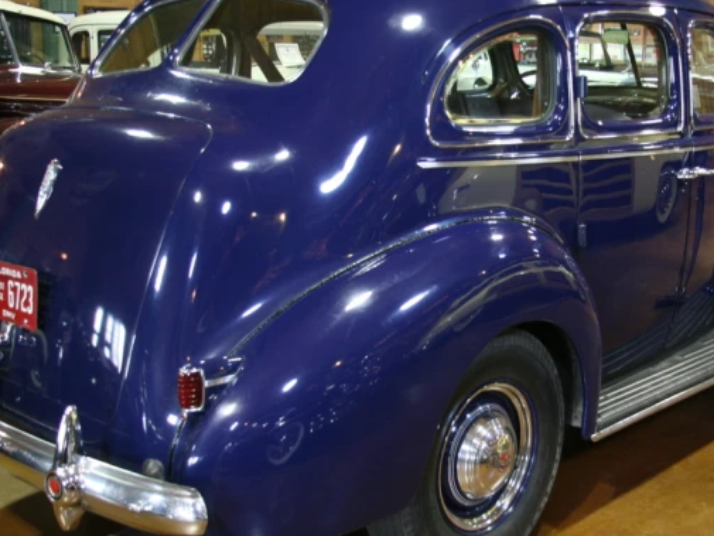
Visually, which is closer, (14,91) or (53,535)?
(53,535)

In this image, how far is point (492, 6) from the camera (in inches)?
124

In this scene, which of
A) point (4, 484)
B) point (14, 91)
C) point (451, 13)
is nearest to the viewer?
point (451, 13)

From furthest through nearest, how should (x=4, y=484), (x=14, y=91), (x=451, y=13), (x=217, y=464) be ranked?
(x=14, y=91)
(x=4, y=484)
(x=451, y=13)
(x=217, y=464)

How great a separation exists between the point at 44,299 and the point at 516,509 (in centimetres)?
151

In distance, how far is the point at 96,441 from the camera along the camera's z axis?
2.65m

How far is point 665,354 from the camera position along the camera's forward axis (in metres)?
4.06

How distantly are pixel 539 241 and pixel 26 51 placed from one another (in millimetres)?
6467

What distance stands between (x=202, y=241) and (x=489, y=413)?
0.99m

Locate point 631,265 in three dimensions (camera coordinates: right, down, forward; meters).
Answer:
(0.97, -0.01, 3.64)

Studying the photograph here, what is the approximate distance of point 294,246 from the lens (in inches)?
105

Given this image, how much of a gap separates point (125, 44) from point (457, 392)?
73.1 inches

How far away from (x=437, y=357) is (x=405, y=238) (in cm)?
36

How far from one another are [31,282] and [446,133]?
122cm

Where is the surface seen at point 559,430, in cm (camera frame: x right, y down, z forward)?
(63, 51, 322)

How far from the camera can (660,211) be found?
3713 millimetres

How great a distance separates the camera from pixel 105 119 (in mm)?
2979

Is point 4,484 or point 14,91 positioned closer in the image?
point 4,484

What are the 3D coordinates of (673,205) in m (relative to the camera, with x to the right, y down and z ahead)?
(1.17, -0.23, 3.78)

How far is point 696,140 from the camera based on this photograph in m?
3.88

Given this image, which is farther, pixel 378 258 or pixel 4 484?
pixel 4 484

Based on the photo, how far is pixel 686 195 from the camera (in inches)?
151

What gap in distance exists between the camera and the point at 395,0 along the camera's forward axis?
10.1 ft
